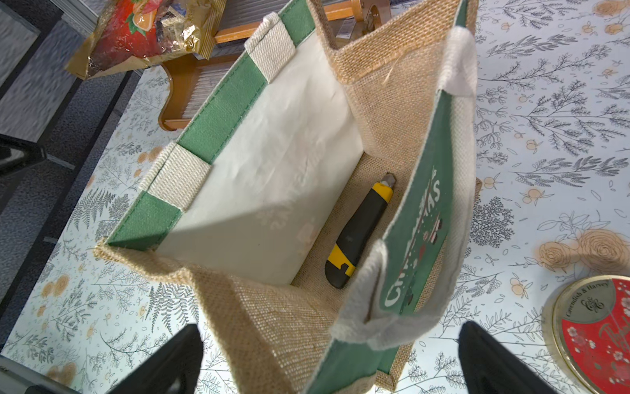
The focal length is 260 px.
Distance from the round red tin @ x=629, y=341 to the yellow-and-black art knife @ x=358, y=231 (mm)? About 258 mm, straight-line.
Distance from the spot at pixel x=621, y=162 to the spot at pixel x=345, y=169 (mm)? About 317 mm, straight-line.
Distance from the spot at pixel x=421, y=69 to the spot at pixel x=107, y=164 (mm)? About 759 mm, straight-line.
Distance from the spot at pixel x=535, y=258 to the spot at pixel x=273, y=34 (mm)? About 341 mm, straight-line.
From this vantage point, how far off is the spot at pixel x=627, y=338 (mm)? The camera is 206 mm from the spot at pixel x=627, y=338.
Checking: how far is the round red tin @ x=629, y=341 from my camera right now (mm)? Approximately 205 mm.
